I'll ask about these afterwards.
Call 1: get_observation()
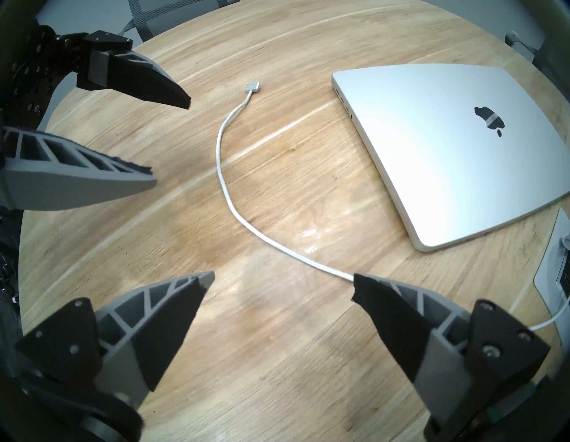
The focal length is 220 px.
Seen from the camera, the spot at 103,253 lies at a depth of 0.19 m.
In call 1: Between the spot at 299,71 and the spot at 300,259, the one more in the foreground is the spot at 300,259.
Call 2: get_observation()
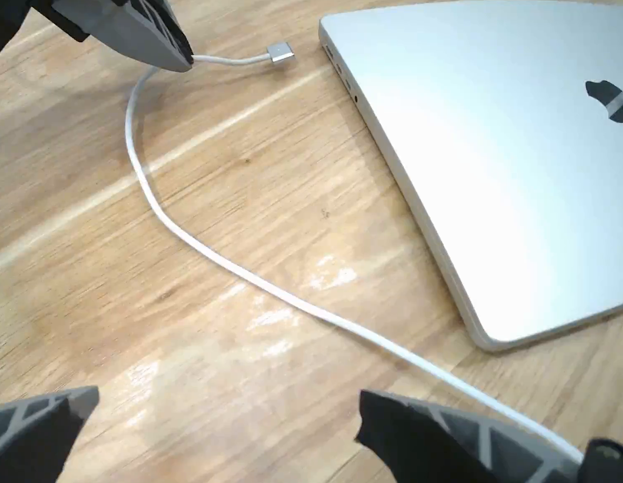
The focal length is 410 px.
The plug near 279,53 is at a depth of 0.25 m.
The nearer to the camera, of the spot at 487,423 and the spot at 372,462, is the spot at 487,423.
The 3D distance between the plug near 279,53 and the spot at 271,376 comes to 0.19 m.
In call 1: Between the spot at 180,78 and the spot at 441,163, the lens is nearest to the spot at 441,163.
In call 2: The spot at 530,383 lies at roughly 0.17 m from the camera.
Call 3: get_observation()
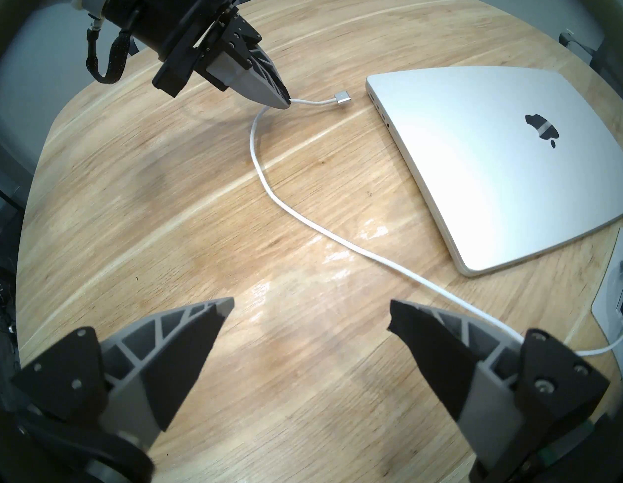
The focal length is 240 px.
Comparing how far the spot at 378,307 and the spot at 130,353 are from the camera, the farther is the spot at 378,307.
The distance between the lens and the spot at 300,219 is 0.19 m.
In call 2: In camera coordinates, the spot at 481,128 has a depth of 0.22 m.
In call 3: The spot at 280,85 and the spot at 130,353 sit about 0.24 m from each other.
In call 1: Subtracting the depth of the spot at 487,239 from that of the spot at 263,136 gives 0.07 m.
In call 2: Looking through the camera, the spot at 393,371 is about 0.17 m away.
